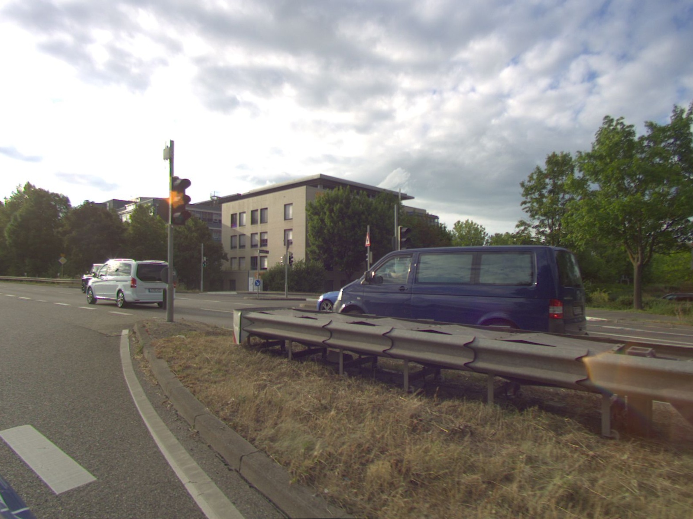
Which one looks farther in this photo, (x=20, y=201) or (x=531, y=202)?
(x=20, y=201)

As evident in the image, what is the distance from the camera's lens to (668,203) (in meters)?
22.6

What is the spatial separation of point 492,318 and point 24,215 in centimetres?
6482

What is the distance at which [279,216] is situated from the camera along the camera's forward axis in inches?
2371

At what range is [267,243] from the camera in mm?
64666

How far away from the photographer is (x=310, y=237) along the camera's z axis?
163ft

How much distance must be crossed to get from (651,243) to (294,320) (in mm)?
22296

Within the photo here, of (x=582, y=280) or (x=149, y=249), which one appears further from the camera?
(x=149, y=249)

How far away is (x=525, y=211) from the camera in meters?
41.4

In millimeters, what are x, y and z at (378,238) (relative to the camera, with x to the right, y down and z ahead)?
(3700, -2383, 50268)

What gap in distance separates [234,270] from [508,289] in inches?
2367

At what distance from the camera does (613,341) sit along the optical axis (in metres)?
4.47

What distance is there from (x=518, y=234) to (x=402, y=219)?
18156 mm

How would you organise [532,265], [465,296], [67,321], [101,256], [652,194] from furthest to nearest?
[101,256]
[652,194]
[67,321]
[465,296]
[532,265]

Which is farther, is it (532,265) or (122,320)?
(122,320)

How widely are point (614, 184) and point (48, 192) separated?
6803cm

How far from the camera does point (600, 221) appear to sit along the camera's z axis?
22703mm

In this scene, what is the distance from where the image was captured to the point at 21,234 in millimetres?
54766

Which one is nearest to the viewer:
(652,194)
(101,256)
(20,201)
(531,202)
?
(652,194)

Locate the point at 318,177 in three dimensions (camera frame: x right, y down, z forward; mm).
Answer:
(-4024, -11470, 61595)

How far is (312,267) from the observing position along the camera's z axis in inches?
2263

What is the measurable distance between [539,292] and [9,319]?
45.5 feet

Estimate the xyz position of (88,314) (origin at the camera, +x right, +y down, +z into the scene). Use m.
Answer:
(-8.63, 1.79, 14.07)
